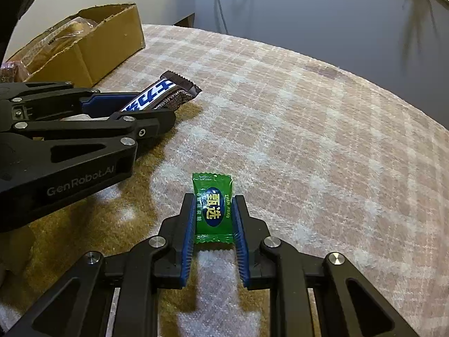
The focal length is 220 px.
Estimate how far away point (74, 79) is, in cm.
17.9
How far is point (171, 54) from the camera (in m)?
0.238
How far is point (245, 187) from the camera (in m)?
0.136
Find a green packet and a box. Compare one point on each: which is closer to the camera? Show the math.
Green packet: at (213, 188), depth ≈ 12.3 cm
Box: at (118, 37), depth ≈ 20.9 cm
Compare the depths: 12.3 < 20.9
Answer: green packet
